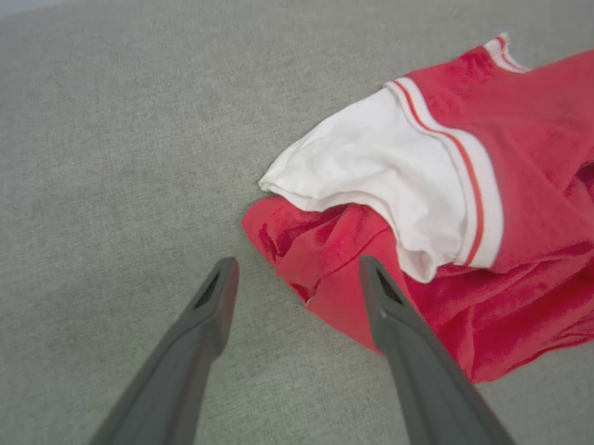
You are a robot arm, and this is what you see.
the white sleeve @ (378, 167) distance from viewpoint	15.5 cm.
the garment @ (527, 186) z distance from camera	13.9 cm.
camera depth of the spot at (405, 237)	14.9 cm.
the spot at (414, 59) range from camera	22.3 cm.
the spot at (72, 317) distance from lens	17.1 cm.
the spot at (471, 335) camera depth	15.7 cm.
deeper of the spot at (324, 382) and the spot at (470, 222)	The spot at (324, 382).
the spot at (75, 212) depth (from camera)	18.7 cm.
